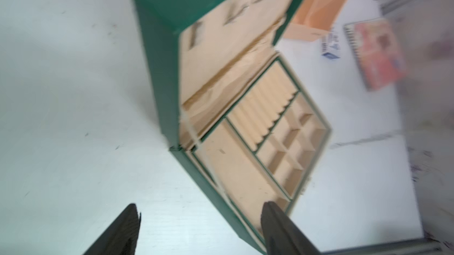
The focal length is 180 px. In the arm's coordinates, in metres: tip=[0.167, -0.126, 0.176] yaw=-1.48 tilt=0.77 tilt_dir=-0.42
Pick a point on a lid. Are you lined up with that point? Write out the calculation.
Lid: pixel (214, 27)
Where the gripper would land, going straight down: (149, 169)
Error right in the picture ≈ 0.016 m
Error up in the picture ≈ 0.111 m
Picture right, in the arm's axes = (cos(yaw), sin(yaw)) = (cos(-1.48), sin(-1.48)) = (0.091, -0.996)
Picture up, in the arm's axes = (-sin(yaw), cos(yaw)) = (0.996, 0.091)
Move = error right · picture right + error up · picture up = 0.016 · (0.091, -0.996) + 0.111 · (0.996, 0.091) = (0.112, -0.006) m
Target = tip + move = (0.167, -0.126) + (0.112, -0.006) = (0.279, -0.132) m
Distance to move = √(0.112² + (-0.006)²) = 0.112 m
Lined up (within 0.02 m)? 0.112 ≥ 0.02, so no
